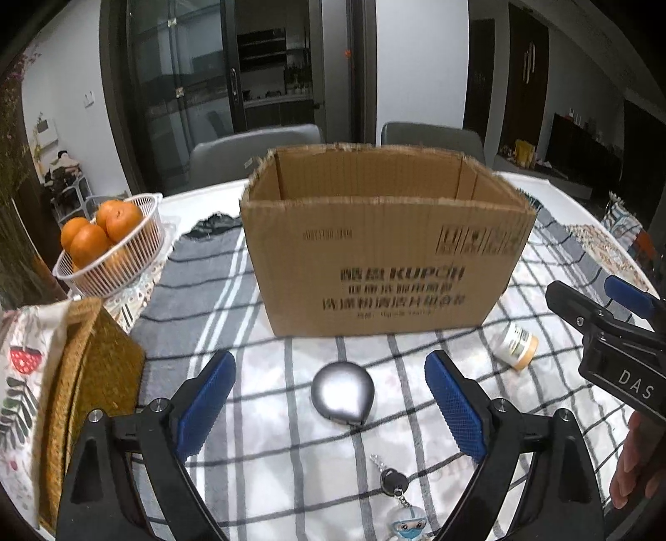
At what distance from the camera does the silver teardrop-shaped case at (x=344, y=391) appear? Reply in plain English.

From where the picture was taken, the silver teardrop-shaped case at (x=344, y=391) is about 7.5 inches away.

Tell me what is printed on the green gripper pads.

The gripper pads are blue, not green.

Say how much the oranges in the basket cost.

Can't tell from the photo.

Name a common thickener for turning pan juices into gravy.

Flour or cornstarch.

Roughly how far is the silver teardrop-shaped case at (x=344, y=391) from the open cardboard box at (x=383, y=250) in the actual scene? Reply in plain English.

The silver teardrop-shaped case at (x=344, y=391) and the open cardboard box at (x=383, y=250) are 4.5 inches apart.

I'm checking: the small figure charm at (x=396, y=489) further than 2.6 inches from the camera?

Yes

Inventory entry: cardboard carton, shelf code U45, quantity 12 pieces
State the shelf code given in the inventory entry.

The shelf code is U45.

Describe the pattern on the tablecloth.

It has a plaid pattern of dark grey lines on white and grey.

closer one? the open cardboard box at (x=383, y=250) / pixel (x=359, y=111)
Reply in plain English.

Between pixel (x=359, y=111) and the open cardboard box at (x=383, y=250), the nearer to the camera turns out to be the open cardboard box at (x=383, y=250).

